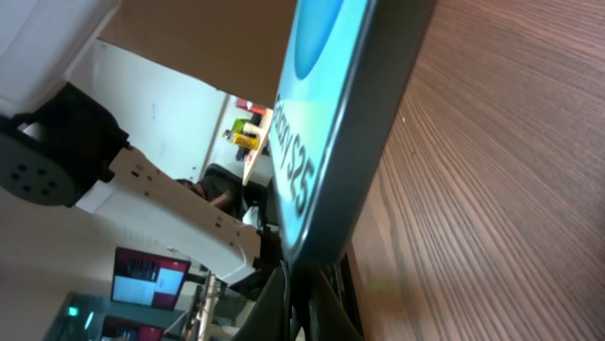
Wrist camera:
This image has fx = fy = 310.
Query: camera to pixel column 58, row 308 distance pls
[m] Return JSON.
Result: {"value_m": 3.35}
Query: At what distance from the camera does pixel column 60, row 34 appear, in m? Return JSON.
Result: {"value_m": 0.21}
Query: What is the depth value of pixel column 207, row 128, in m? Return JSON.
Result: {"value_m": 2.93}
